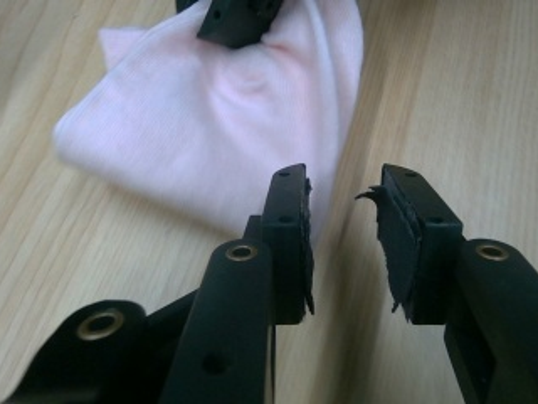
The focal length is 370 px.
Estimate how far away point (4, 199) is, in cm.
12.7
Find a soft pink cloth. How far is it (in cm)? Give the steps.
Position in the image: (202, 113)
Endpoints: (64, 116), (350, 116)
Span in pixels = 350 - 64 = 286 px
Actual span: about 8.8 cm
Distance from the camera = focal length * actual span / span in pixels = 370 * 8.8 / 286 = 11.4 cm
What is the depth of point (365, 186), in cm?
12.7
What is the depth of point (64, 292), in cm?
11.5
